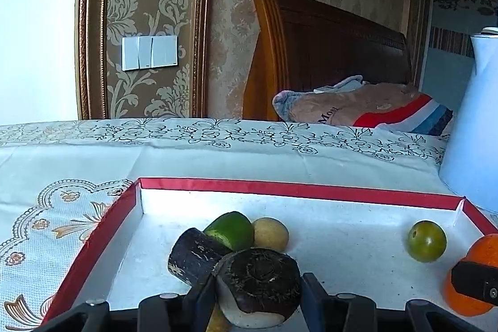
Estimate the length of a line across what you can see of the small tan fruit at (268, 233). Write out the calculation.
True span ≈ 2.7 cm
Edges: (254, 230), (289, 238)
Span in pixels = √((289 − 254)² + (238 − 230)²) = 36 px
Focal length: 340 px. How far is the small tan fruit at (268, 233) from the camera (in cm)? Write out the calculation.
Depth = focal length × true span ÷ span in pixels = 340 × 2.7 ÷ 36 = 25.5 cm
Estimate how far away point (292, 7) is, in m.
1.139
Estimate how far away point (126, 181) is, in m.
0.336
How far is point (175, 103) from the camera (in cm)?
94.9
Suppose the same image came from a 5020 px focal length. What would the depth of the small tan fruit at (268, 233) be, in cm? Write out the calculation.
Depth = focal length × true span ÷ span in pixels = 5020 × 2.7 ÷ 36 = 376.5 cm
